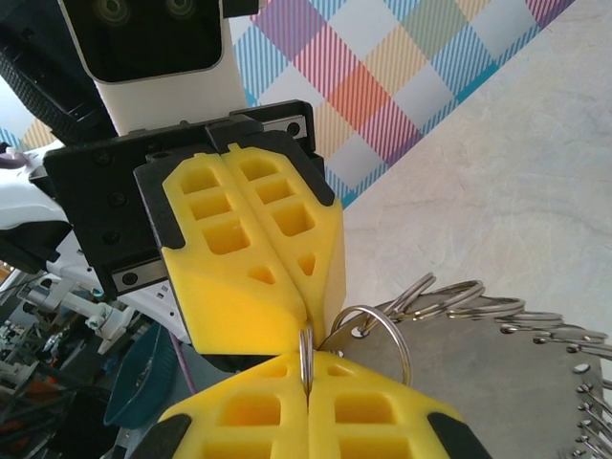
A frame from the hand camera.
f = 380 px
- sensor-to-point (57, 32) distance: 0.165 meters
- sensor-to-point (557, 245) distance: 0.357 meters
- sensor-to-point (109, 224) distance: 0.133 meters
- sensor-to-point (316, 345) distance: 0.090 meters
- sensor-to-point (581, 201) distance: 0.366 meters
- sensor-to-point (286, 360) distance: 0.085 meters
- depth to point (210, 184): 0.115 meters
